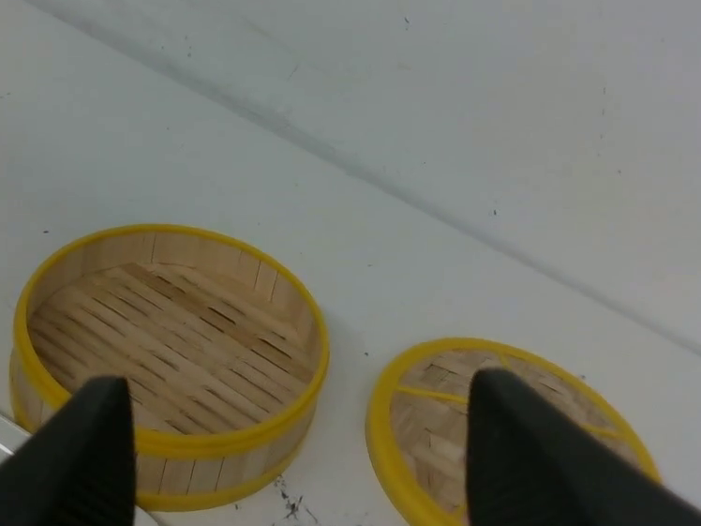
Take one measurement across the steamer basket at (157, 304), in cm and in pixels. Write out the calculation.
Physical size: about 22.5 cm
Edge pixels: (38, 269), (300, 444)
Size in pixels = sqrt((300 - 38)^2 + (444 - 269)^2) = 315 px
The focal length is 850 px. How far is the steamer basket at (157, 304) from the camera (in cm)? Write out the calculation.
Distance = focal length * physical size / size in pixels = 850 * 22.5 / 315 = 60.7 cm
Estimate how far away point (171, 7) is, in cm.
100.9
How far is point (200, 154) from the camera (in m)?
0.909
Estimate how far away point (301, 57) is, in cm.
92.7
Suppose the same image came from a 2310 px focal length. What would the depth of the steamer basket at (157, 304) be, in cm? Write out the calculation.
Distance = focal length * physical size / size in pixels = 2310 * 22.5 / 315 = 165.0 cm
